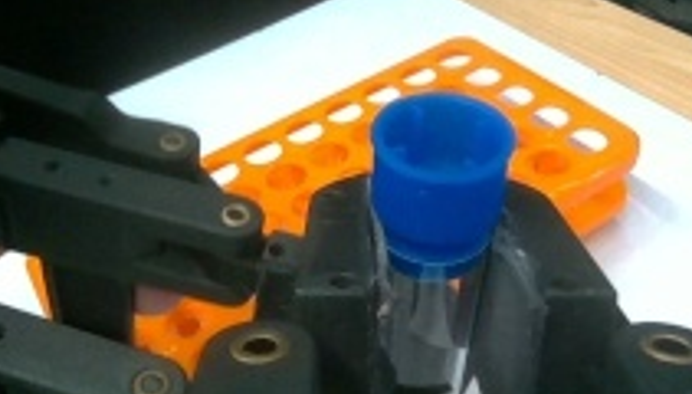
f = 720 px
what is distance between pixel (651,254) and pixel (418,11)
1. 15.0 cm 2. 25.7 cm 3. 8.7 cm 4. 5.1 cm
2.
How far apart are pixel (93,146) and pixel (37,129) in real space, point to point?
1.2 cm.
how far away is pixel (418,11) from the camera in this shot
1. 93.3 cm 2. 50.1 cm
2.
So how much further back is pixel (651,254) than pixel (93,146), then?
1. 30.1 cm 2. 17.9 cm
2.
